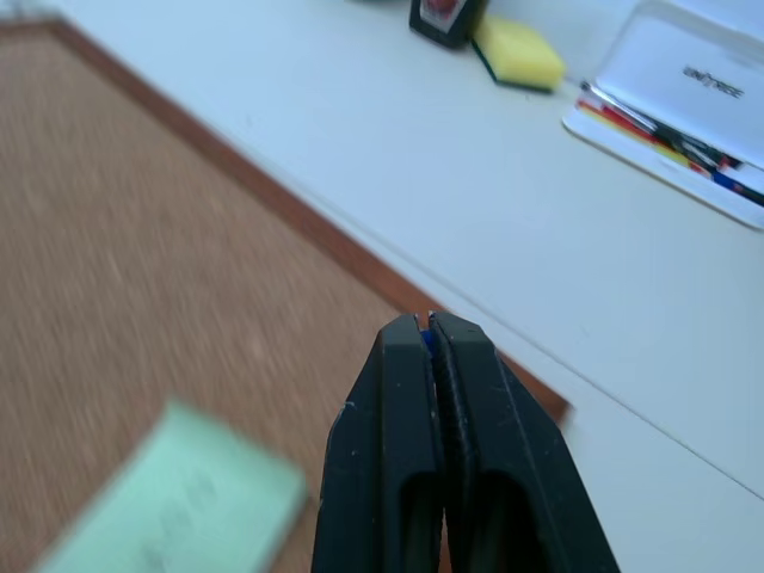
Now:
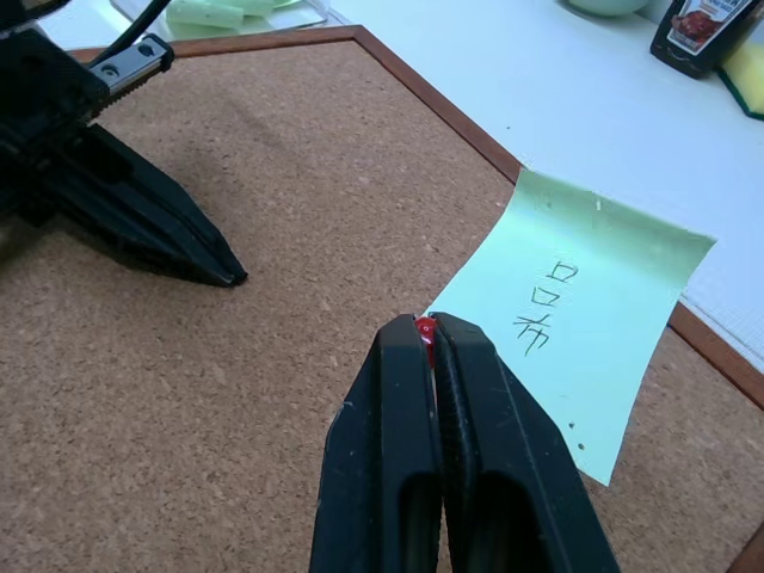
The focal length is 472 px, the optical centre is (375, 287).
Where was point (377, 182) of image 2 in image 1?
[56, 201]
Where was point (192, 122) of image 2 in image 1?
out of view
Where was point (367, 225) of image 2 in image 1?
[31, 256]
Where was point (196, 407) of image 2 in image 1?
out of view
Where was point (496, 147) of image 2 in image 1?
[219, 141]
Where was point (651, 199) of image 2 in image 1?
[399, 175]
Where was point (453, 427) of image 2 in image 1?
on the gripper
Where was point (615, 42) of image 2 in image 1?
[376, 20]
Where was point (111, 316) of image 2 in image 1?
out of view
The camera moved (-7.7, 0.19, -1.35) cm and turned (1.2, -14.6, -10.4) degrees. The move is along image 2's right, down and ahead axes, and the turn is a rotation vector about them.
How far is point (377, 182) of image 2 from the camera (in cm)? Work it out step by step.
Same point in image 1: (56, 201)
Lens distortion: small
Corrected for the turn = (56, 201) rotated by (-1.2, 14.6, 10.4) degrees = (225, 181)
Disparity in x = 225 - 377 = -152 px
Pixels from centre = 225 - 375 = -150 px
Depth = (focal length * move right - pixels from centre * move ahead) / disparity = (472 * (-7.7) - (-150) * (-1.35)) / (-152) = (-3634.4 - 202.5) / (-152) = -3836.9 / (-152) = 25.2 cm
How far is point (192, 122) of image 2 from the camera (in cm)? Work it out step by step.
Same point in image 1: out of view, so can't triangulate
Estimated depth ≈ 25.0 cm
